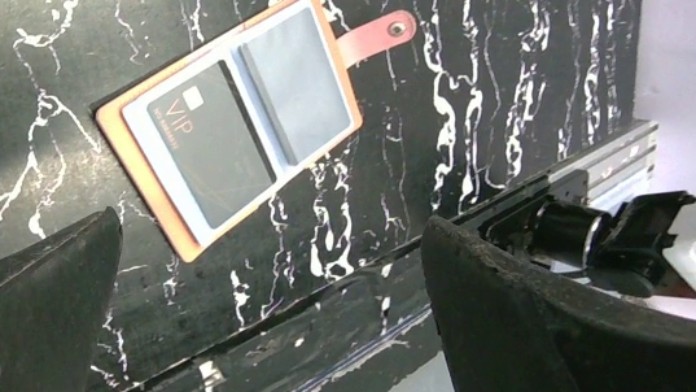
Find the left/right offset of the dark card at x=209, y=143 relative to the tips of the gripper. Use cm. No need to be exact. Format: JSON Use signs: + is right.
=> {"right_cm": -4}
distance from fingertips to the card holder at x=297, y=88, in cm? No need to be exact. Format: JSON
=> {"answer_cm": 18}
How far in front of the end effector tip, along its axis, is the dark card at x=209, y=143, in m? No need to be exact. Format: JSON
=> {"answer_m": 0.11}
